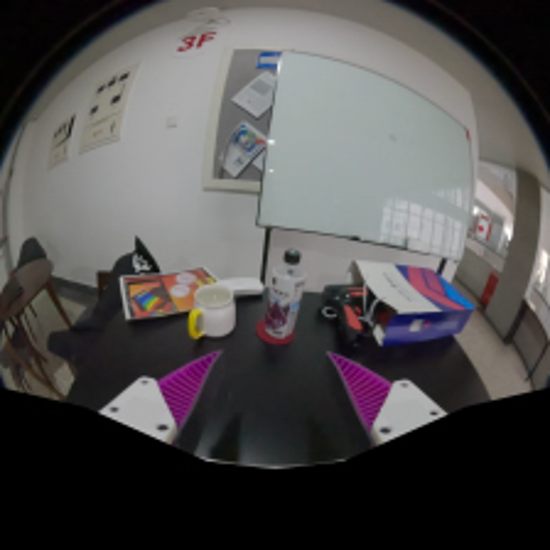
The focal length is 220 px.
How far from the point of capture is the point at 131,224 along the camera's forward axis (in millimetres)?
1252

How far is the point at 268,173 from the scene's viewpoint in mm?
771

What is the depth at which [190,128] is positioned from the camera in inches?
39.51

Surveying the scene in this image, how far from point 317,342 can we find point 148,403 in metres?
0.428

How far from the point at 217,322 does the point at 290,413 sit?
0.223 meters

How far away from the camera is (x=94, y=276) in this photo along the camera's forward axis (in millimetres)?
1428

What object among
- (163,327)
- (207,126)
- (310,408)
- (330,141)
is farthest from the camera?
(207,126)

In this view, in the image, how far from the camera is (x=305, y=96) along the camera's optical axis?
65.1 centimetres

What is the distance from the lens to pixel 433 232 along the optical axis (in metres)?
0.854

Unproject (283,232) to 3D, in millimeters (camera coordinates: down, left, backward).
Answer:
(-262, -51, -1315)

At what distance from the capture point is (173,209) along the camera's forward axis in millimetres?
1232

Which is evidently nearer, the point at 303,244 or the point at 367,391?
the point at 367,391

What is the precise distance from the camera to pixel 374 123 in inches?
26.98

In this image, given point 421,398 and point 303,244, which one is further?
point 303,244

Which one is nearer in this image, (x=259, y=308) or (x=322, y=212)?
(x=259, y=308)

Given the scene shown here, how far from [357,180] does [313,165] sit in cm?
19.4

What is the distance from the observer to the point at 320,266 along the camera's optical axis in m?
1.425

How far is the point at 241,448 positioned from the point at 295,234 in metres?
1.216

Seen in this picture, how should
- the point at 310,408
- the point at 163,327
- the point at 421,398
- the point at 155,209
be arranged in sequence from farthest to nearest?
the point at 155,209 → the point at 163,327 → the point at 310,408 → the point at 421,398

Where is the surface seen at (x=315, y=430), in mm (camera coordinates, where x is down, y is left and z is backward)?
(248, -64, -268)

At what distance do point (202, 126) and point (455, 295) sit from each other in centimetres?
149.6

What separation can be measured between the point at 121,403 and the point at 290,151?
0.877 meters

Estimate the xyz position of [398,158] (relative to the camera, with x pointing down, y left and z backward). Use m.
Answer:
(-0.519, -0.554, -0.737)
